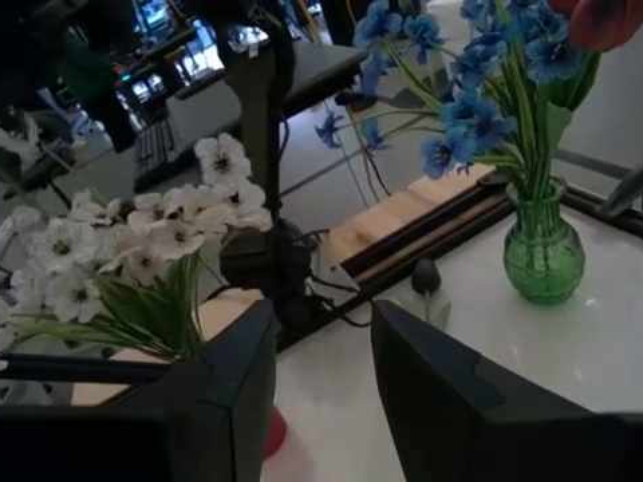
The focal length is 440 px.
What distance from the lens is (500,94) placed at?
1.117 ft

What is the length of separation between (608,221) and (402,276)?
0.792 feet

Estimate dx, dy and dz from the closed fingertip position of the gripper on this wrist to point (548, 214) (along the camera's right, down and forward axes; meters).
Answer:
(0.208, -0.043, 0.313)

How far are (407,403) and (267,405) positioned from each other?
0.028m

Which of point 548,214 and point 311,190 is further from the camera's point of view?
point 311,190

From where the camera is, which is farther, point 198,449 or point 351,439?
point 351,439

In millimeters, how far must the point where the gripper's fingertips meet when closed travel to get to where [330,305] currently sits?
450

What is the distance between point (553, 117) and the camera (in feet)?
1.009

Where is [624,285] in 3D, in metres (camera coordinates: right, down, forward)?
(0.306, 0.046, 0.466)

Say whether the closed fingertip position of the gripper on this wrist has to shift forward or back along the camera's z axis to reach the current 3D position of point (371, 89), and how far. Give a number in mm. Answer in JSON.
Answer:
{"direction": "forward", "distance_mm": 243}

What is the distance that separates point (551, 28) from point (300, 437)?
1.361 feet

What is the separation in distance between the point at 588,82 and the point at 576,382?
25.8 cm

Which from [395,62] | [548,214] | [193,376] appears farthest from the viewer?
[548,214]

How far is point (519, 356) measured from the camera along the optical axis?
0.444 meters

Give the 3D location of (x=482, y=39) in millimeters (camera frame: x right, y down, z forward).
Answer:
(113, -142, 317)

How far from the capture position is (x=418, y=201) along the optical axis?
27.37 inches

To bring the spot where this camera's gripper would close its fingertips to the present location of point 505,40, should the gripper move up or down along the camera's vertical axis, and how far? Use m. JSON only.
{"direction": "up", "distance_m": 0.162}

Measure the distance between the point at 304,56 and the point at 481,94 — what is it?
0.903m

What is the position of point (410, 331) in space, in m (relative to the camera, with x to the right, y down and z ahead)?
(0.017, 0.018, 0.088)

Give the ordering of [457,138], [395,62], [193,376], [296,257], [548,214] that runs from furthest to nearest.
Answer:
1. [296,257]
2. [548,214]
3. [395,62]
4. [457,138]
5. [193,376]

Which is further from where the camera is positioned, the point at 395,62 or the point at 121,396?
the point at 121,396

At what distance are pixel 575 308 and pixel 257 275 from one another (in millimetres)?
334

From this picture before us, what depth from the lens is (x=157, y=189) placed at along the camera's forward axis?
0.984 m

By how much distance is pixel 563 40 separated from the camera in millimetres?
282

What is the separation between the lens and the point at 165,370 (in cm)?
50.4

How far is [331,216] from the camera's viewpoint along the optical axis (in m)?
2.287

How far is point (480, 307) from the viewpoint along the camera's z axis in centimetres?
50.7
